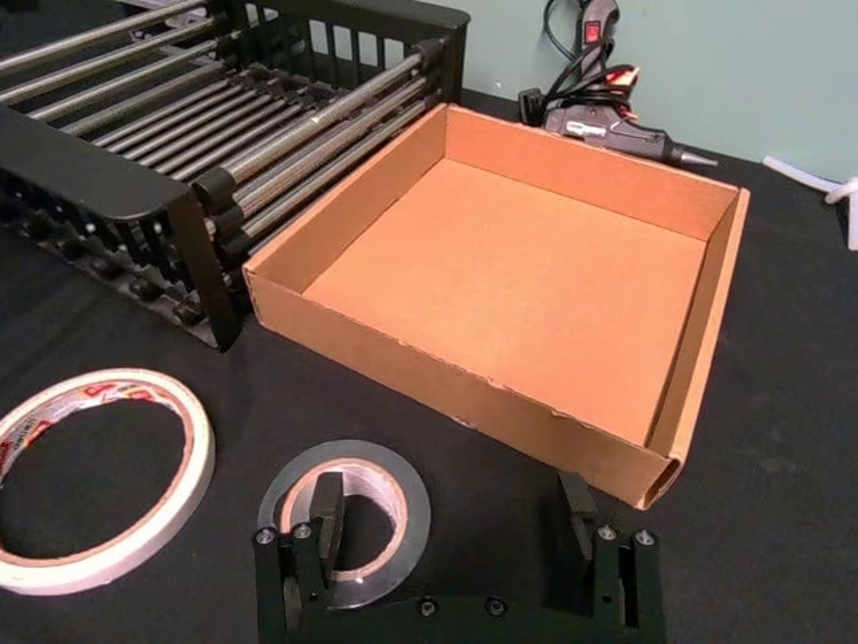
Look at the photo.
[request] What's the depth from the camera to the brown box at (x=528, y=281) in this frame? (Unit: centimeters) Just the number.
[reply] 29.8
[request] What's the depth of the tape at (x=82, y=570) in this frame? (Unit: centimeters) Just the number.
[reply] 17.5
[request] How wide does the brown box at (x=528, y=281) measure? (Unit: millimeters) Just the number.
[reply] 202
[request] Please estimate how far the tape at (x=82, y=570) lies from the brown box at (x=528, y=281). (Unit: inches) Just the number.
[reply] 9.3
